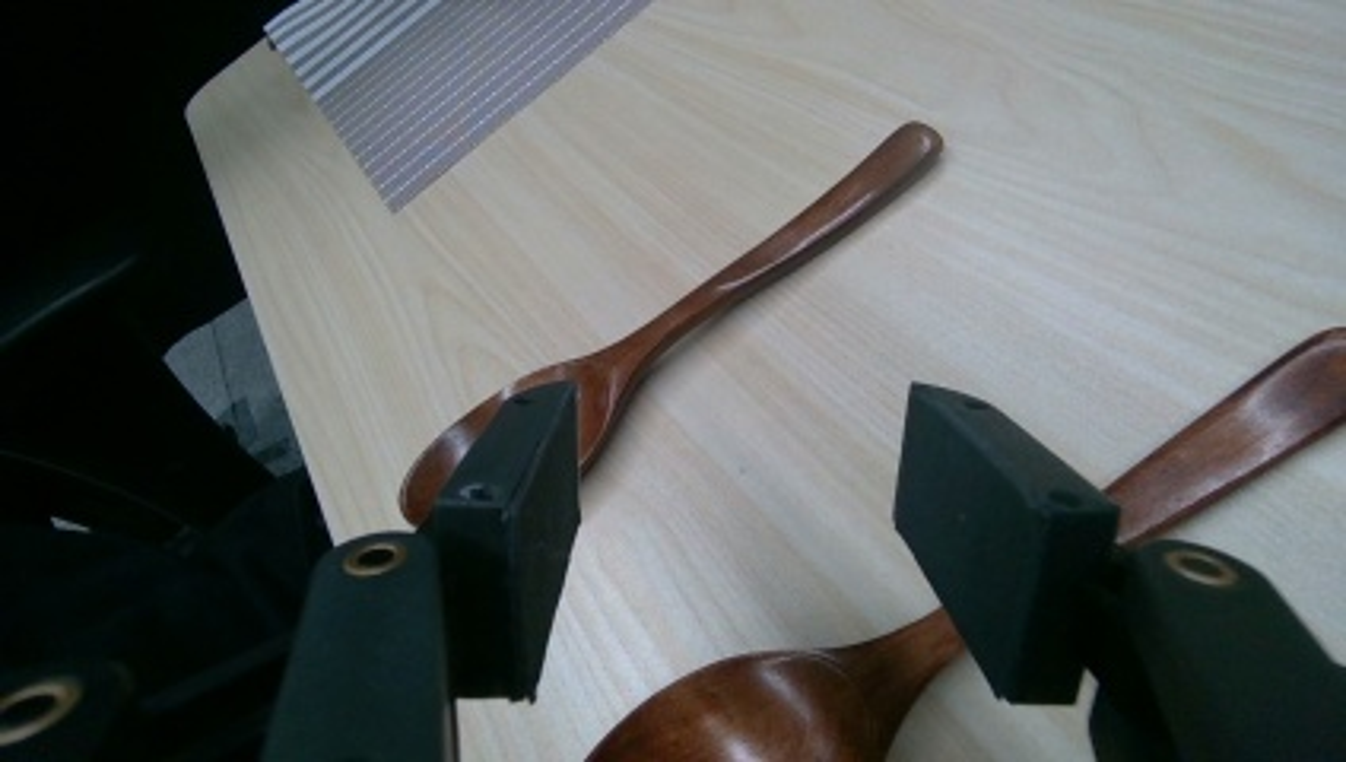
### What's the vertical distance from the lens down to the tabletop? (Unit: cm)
15.5 centimeters

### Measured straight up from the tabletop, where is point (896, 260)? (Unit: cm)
0.0 centimeters

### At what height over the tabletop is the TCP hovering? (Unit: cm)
6.0 centimeters

